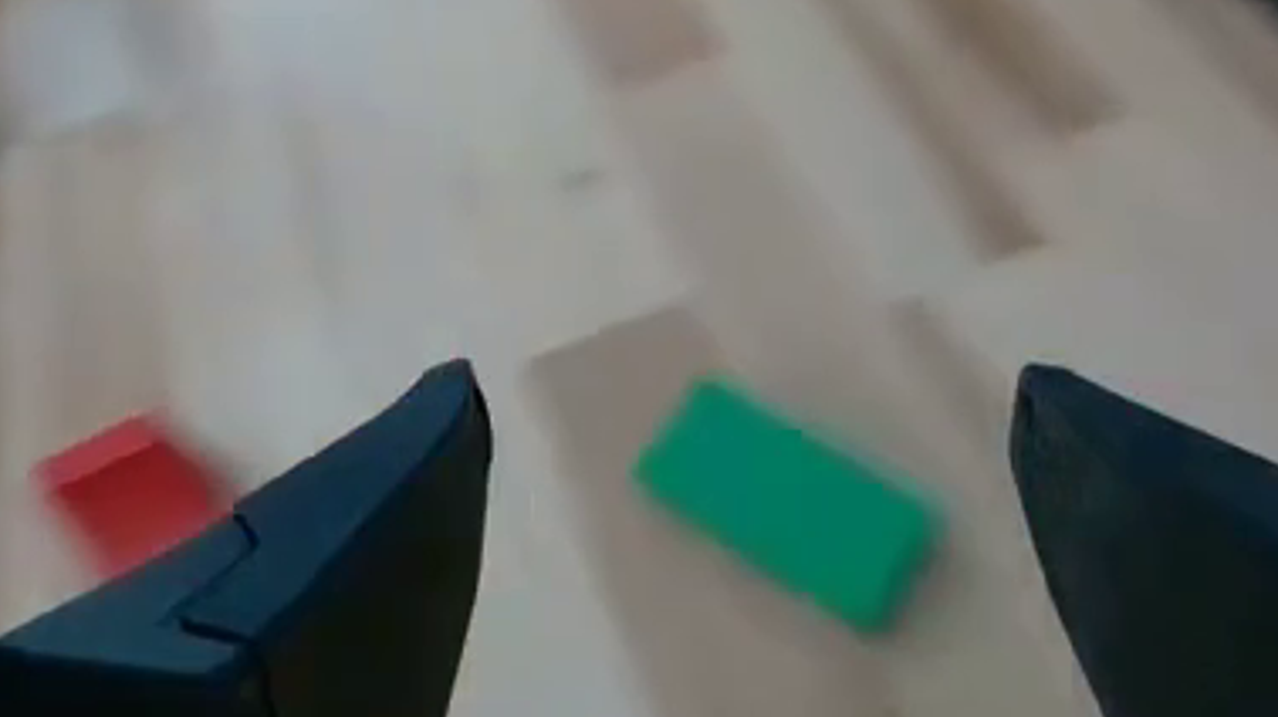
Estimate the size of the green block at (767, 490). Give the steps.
Physical size: about 6.3 cm
Edges: (661, 429), (918, 579)
Apparent size = sqrt((918 - 661)^2 + (579 - 429)^2) = 298 px
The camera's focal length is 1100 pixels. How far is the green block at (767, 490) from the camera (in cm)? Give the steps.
Depth = focal length * physical size / apparent size = 1100 * 6.3 / 298 = 23.3 cm
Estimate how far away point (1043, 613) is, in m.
0.224
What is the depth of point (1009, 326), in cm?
26.3
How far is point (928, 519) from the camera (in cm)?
22.5
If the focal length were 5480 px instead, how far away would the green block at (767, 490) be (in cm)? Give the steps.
Depth = focal length * physical size / apparent size = 5480 * 6.3 / 298 = 115.9 cm
